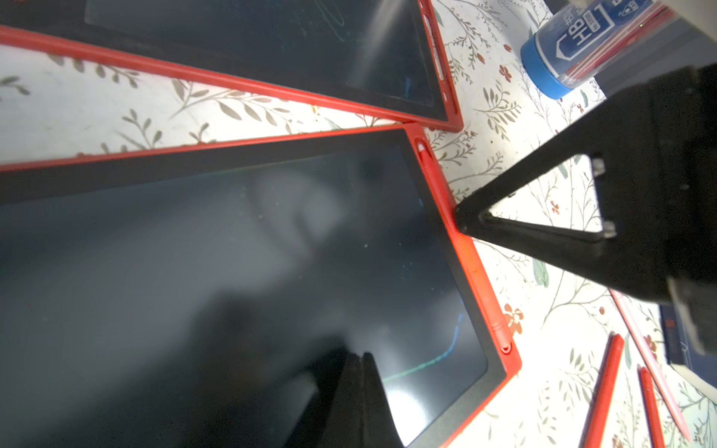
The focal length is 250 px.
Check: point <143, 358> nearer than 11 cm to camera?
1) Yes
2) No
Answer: 1
